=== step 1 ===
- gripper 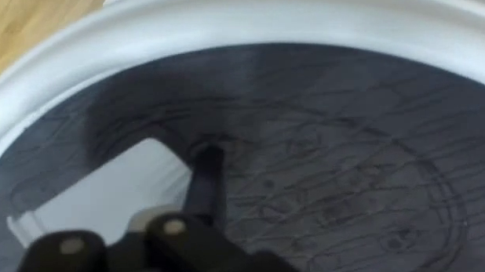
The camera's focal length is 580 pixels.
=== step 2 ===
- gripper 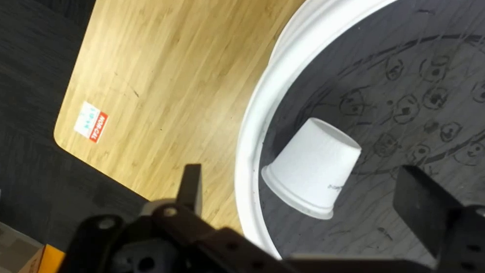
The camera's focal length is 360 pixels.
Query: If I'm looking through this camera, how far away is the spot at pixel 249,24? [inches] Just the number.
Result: 14.9
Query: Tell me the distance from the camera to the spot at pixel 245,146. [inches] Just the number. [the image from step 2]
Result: 9.2
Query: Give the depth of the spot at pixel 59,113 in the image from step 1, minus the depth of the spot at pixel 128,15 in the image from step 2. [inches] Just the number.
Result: -8.6
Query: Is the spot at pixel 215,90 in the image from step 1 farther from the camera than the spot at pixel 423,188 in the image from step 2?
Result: Yes
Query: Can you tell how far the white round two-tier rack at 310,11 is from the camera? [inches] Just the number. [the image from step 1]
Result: 6.0
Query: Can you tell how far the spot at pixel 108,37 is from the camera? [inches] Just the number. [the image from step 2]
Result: 16.4
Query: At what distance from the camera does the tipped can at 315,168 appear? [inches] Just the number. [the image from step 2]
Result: 7.8
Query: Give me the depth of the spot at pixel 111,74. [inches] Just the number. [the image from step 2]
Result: 17.1
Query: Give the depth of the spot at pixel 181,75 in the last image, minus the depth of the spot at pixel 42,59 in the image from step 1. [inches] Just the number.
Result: 9.7
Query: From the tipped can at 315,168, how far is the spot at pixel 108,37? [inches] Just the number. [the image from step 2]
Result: 12.7
